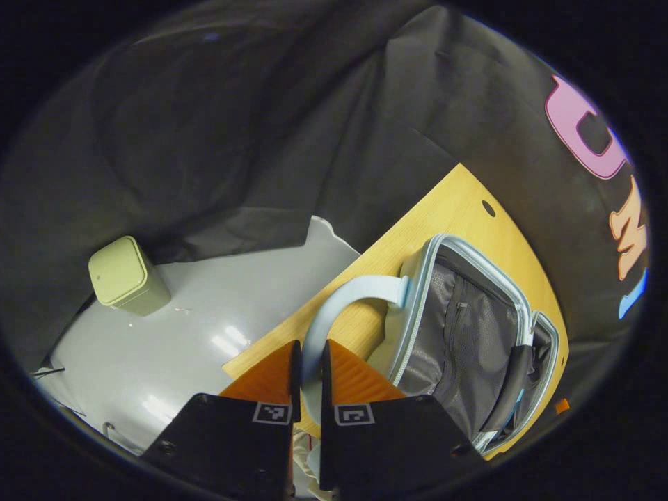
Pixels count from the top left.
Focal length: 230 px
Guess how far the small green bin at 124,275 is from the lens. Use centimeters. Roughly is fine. 41 centimeters
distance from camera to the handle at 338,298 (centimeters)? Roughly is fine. 14 centimeters
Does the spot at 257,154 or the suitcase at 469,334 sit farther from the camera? The spot at 257,154
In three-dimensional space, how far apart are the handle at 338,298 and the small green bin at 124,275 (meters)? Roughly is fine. 0.64 meters
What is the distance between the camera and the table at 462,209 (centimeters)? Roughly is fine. 41 centimeters
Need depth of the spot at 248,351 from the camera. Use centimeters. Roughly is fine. 14 centimeters
